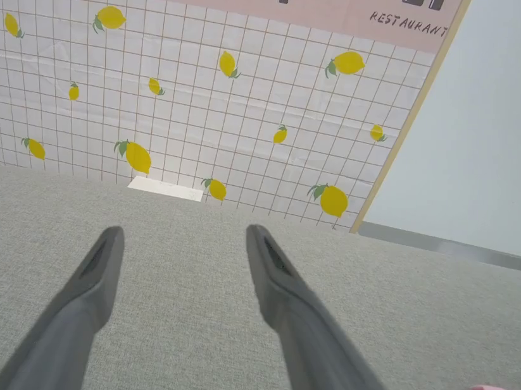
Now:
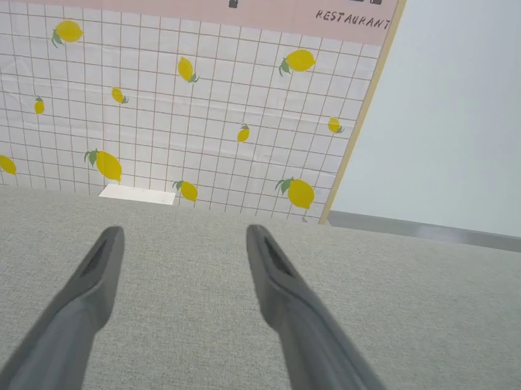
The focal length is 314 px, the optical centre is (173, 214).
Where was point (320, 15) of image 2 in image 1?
[374, 17]
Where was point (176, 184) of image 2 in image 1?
[205, 182]
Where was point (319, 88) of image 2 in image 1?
[365, 94]
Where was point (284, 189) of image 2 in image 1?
[317, 196]
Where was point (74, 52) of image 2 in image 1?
[114, 39]
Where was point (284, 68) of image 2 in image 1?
[331, 70]
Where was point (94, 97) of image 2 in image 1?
[130, 86]
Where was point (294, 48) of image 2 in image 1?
[344, 49]
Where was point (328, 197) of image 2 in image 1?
[362, 207]
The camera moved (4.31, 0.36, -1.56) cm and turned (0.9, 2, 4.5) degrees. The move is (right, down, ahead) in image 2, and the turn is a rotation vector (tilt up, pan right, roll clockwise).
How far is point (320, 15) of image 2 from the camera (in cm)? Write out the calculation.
Match in image 1: (374, 17)
Lens distortion: too large to triangulate
Depth ≈ 66.0 cm
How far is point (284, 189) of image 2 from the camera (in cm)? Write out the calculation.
Match in image 1: (317, 196)
Lens distortion: small
Corrected for the turn = (317, 196) rotated by (-0.9, -2, -4.5) degrees = (302, 191)
Disparity in x = 302 − 284 = 18 px
Pixels from centre = 302 − 173 = 129 px
Depth = (focal length × move right − pixels from centre × move ahead) ÷ disparity = (314 × 4.31 − 129 × (-1.56)) ÷ 18 = (1353.34 − (-201.24)) ÷ 18 = 1554.58 ÷ 18 = 86.4 cm
